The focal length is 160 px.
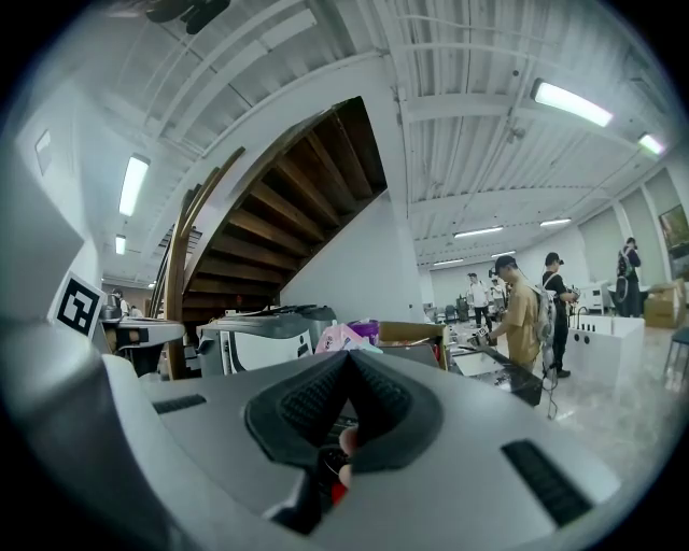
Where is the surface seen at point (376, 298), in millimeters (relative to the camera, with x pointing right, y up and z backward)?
(318, -308, -1860)

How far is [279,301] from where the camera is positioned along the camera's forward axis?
2.222 metres

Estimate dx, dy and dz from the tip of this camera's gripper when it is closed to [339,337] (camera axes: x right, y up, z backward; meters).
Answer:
(-0.033, -0.227, -0.564)

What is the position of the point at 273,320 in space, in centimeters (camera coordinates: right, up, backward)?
(-41.5, -26.6, -83.7)

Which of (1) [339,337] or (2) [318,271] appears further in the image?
(2) [318,271]

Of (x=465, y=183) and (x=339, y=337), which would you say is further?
(x=465, y=183)

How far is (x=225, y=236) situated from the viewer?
1197 millimetres

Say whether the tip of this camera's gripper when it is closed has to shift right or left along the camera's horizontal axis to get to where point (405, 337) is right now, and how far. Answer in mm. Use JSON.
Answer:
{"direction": "right", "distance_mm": 465}

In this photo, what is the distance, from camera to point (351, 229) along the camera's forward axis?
2.032 meters

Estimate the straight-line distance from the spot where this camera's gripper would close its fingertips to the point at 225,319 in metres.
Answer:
1.050

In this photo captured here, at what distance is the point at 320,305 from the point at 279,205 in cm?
127.0

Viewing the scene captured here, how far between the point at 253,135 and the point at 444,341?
83.33 inches

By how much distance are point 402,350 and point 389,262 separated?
1242 millimetres

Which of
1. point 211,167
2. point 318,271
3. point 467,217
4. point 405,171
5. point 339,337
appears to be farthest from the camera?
point 467,217

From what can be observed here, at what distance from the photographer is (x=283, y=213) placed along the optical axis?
1312 millimetres

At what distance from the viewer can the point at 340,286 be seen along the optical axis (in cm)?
198.1

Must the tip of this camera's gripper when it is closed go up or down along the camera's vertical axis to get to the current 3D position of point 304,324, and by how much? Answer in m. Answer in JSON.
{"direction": "down", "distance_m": 0.296}

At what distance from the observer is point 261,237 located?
4.540 feet

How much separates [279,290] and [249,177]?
1595 mm

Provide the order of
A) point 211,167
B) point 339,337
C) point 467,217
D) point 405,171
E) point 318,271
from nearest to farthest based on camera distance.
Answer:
1. point 339,337
2. point 211,167
3. point 405,171
4. point 318,271
5. point 467,217

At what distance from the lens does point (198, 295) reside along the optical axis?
4.586 ft

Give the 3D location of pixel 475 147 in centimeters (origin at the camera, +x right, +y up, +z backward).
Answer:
(141.5, 139.4, -127.8)

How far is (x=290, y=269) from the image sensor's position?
2.051 meters

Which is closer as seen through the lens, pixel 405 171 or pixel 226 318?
pixel 226 318

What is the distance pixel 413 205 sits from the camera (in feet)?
8.058

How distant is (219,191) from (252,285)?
1.215m

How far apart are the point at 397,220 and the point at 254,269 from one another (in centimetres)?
181.9
